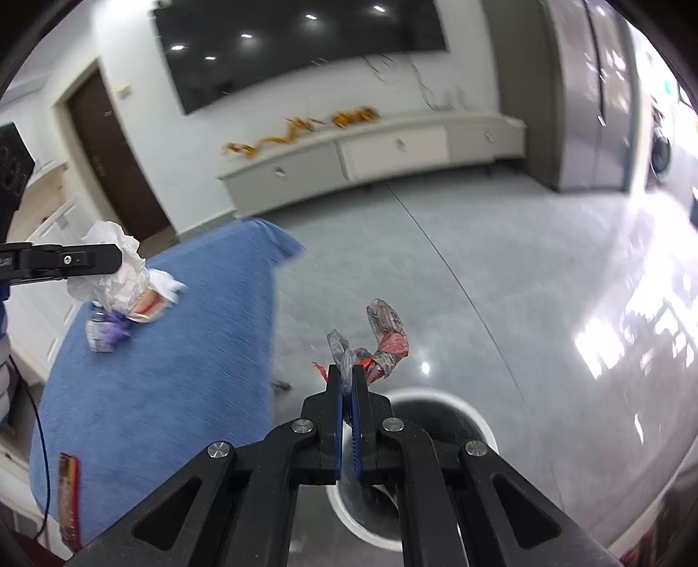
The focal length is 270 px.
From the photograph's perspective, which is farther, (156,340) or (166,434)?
(156,340)

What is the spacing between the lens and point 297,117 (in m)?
1.217

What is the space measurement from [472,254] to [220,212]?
1521mm

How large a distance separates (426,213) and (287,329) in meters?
0.834

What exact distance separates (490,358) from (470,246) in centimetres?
51.0

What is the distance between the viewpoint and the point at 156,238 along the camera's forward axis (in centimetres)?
201.1

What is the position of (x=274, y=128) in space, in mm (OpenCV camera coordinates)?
(-395, -987, 1245)

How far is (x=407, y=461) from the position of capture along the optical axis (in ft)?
0.204

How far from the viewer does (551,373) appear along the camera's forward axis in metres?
0.555

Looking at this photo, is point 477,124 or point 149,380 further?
point 477,124

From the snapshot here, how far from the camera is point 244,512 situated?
4.2 centimetres

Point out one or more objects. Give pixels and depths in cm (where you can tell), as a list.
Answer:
- white TV cabinet (371, 156): 121.7 cm
- twisted clear-and-red plastic wrapper (384, 335)
- red packet (70, 492)

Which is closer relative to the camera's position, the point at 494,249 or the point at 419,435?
the point at 419,435

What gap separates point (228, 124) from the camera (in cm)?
116.9

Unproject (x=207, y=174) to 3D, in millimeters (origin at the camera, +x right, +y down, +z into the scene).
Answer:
(-849, -799, 1365)

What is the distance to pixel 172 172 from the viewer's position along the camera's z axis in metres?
1.292

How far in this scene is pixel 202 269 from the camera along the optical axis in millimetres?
375

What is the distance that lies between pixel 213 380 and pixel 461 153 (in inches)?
61.30
